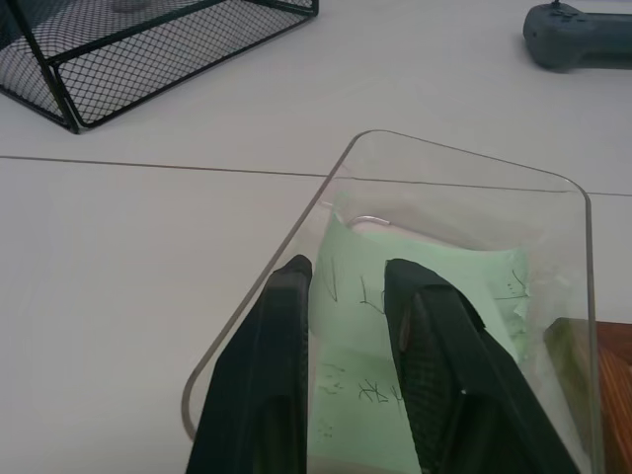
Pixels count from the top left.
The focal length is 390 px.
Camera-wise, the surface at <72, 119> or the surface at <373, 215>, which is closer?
The surface at <373, 215>

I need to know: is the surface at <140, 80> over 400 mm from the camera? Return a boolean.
False

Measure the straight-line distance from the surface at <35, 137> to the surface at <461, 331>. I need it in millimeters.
Approx. 294 mm

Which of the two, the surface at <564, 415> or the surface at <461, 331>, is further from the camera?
The surface at <564, 415>

